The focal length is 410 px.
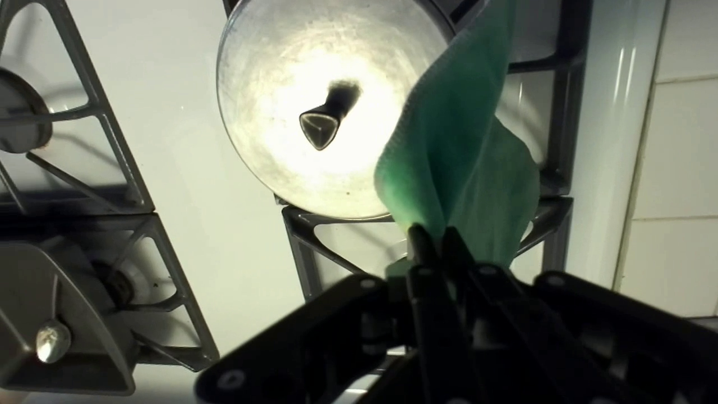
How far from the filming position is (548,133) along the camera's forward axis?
0.340m

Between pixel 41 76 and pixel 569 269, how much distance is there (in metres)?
0.530

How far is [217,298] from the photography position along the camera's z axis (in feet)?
1.625

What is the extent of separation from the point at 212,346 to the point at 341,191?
1.236 ft

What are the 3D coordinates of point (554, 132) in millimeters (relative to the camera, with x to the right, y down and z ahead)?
(155, -58, 332)

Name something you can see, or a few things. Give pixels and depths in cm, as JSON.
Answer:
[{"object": "round lid", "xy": [270, 112], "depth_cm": 25.8}, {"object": "cloth", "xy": [449, 112], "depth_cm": 15.7}]

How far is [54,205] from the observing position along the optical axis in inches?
17.55

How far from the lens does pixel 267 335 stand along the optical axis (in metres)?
0.098

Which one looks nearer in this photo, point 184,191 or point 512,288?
point 512,288

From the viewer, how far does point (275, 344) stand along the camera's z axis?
0.311 ft

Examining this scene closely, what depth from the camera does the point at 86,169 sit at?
436 millimetres

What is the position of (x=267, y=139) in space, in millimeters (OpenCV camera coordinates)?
(-62, -42, 268)

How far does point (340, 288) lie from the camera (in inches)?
4.66

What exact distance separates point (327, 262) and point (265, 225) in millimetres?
79

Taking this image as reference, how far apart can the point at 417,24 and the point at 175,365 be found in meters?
0.548

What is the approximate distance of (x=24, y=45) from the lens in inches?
14.83

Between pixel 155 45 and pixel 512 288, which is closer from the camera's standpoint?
pixel 512 288

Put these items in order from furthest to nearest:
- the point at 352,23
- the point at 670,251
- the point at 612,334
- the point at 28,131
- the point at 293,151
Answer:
the point at 28,131 → the point at 670,251 → the point at 293,151 → the point at 352,23 → the point at 612,334
